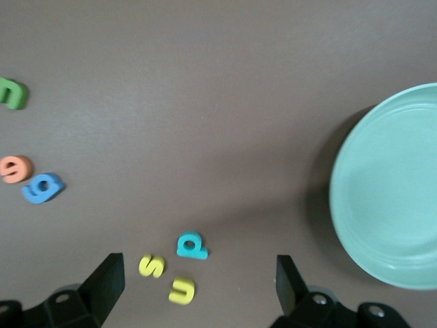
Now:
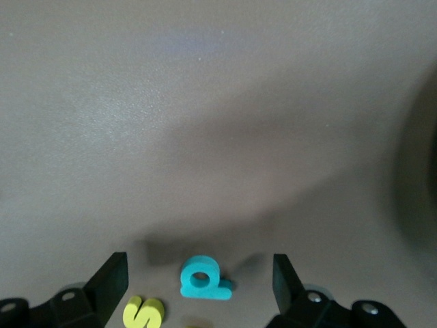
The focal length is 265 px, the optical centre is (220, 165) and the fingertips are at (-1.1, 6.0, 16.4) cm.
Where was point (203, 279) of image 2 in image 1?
[191, 245]
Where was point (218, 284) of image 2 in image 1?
[200, 249]
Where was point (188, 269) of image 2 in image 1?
[182, 238]
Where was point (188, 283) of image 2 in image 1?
[182, 247]
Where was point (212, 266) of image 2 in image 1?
[197, 237]
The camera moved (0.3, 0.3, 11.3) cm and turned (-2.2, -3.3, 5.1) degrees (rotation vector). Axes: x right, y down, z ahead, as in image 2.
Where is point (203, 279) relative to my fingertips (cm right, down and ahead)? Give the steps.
Same point in image 1: (191, 245)
Lens distortion: small
Corrected for the turn = (191, 245) rotated by (2.2, 3.3, -5.1) degrees = (213, 235)
Parallax in y = 235 - 279 = -44 px
Pixels from centre = 235 - 165 = 70 px
Depth = (focal length · move down - pixels from centre · move ahead) / parallax = (265 · 0.3 - 70 · 11.3) / (-44) = (79.5 - 791) / (-44) = -711.5 / (-44) = 16.2 cm
Right of the camera = (x - centre x) · depth / focal length = (203 - 220) · 16.2 / 265 = -1.0 cm
Down from the camera = (y - centre y) · depth / focal length = (279 - 165) · 16.2 / 265 = 7.0 cm
Offset = (right, down, depth) - fingertips = (-1.0, 7.0, 16.2) - (-1.1, 6.0, 16.4) = (0.1, 1.0, -0.2) cm
Between the fingers? maybe
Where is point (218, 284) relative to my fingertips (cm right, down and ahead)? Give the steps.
Same point in image 1: (200, 249)
Lens distortion: small
Corrected for the turn = (200, 249) rotated by (2.2, 3.3, -5.1) degrees = (222, 239)
Parallax in y = 239 - 284 = -45 px
Pixels from centre = 239 - 165 = 74 px
Depth = (focal length · move down - pixels from centre · move ahead) / parallax = (265 · 0.3 - 74 · 11.3) / (-45) = (79.5 - 836.2) / (-45) = -756.7 / (-45) = 16.8 cm
Right of the camera = (x - centre x) · depth / focal length = (218 - 220) · 16.8 / 265 = -0.1 cm
Down from the camera = (y - centre y) · depth / focal length = (284 - 165) · 16.8 / 265 = 7.5 cm
Offset = (right, down, depth) - fingertips = (-0.1, 7.5, 16.8) - (-1.1, 6.0, 16.4) = (1.0, 1.5, 0.4) cm
Between the fingers? maybe
